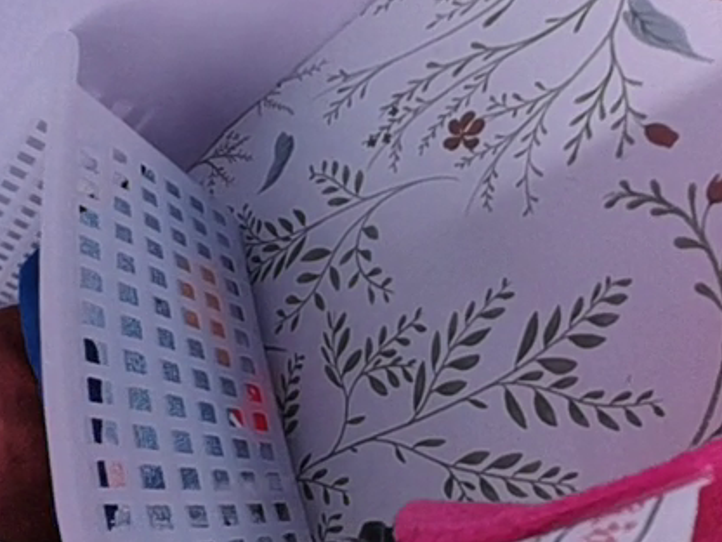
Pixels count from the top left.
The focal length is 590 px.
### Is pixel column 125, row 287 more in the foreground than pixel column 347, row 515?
yep

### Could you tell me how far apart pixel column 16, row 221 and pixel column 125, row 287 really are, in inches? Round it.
about 5 inches

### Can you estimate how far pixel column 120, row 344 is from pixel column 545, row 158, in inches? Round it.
about 5 inches

